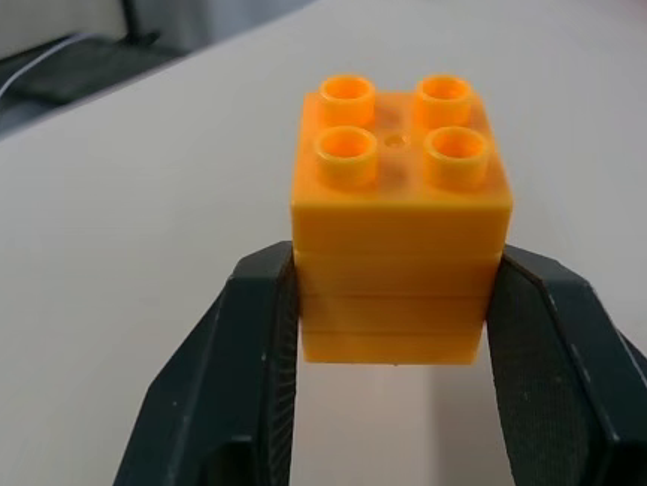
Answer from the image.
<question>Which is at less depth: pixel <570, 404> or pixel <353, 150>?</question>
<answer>Pixel <570, 404></answer>
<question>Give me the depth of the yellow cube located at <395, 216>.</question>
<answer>About 3.3 inches</answer>
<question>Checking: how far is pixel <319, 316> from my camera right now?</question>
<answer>About 3.9 inches</answer>
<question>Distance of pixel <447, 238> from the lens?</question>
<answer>About 3.3 inches</answer>
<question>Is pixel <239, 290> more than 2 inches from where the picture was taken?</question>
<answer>Yep</answer>
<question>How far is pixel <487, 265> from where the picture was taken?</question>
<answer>About 3.5 inches</answer>
